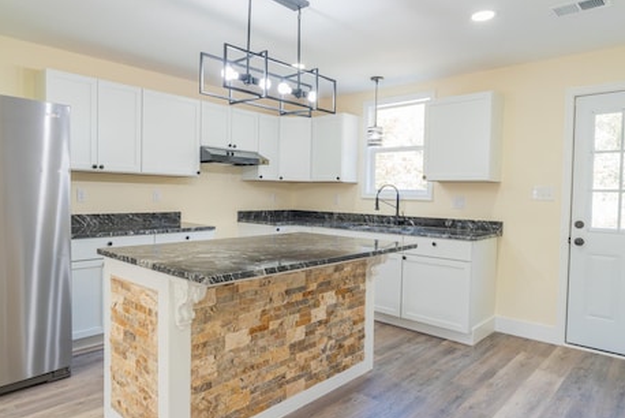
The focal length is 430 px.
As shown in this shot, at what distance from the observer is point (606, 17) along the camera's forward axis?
2802 mm

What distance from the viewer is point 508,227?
3945 millimetres

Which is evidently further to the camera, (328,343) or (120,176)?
(120,176)

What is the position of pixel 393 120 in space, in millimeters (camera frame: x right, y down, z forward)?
(897, -976, 4775)

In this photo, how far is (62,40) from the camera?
3247 millimetres

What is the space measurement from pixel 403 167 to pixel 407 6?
2.21 m

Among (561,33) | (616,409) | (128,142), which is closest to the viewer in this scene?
(616,409)

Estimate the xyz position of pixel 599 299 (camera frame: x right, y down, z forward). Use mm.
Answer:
(2303, 732, 3496)

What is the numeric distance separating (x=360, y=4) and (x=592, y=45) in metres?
1.98

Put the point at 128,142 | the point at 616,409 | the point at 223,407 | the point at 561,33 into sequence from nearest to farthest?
the point at 223,407 < the point at 616,409 < the point at 561,33 < the point at 128,142

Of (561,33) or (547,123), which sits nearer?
(561,33)

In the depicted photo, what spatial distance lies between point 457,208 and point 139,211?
3.11 m

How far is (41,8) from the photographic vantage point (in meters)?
2.68

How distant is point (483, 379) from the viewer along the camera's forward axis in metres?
2.96

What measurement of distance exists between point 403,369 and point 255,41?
106 inches

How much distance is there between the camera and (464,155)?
12.8 ft

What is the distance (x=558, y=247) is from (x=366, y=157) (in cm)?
214

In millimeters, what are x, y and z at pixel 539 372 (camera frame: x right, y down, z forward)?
(1625, 1172, 3100)

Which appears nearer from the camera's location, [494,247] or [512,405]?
[512,405]

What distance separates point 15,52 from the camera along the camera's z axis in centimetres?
326

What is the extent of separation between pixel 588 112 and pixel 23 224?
4.20 meters

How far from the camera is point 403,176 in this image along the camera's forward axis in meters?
4.68

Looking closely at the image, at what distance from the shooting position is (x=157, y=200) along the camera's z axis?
13.8ft
